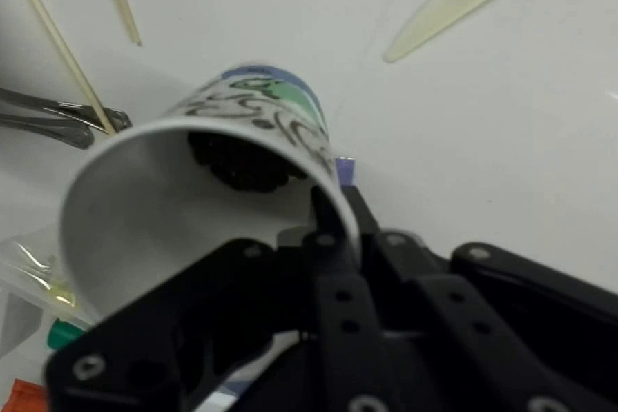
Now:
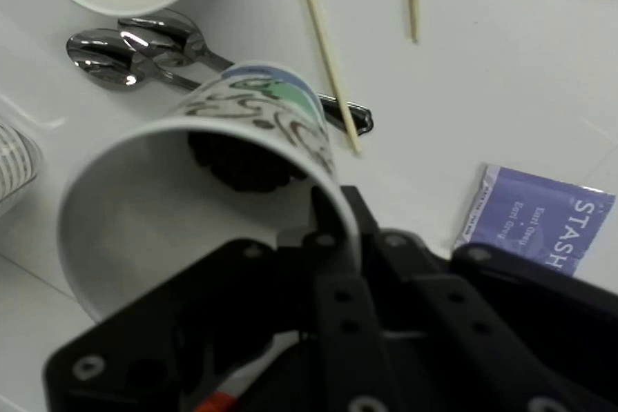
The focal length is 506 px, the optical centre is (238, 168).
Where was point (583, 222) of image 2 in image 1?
hidden
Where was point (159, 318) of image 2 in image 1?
on the gripper
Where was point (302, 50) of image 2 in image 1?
[57, 69]
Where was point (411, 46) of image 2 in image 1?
[140, 49]
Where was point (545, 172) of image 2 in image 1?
hidden
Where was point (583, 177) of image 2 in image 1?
hidden
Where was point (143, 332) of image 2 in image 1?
on the gripper
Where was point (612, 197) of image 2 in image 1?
[350, 160]
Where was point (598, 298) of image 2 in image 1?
on the gripper
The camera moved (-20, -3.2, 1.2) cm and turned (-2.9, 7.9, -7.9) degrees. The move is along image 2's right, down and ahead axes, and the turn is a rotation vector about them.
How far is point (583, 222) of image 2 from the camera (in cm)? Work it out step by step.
In image 1: hidden, so can't triangulate
Depth by eye ≈ 31.5 cm
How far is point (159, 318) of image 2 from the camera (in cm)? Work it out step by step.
In image 1: it moves with the camera, so can't triangulate
Depth by eye ≈ 9.7 cm
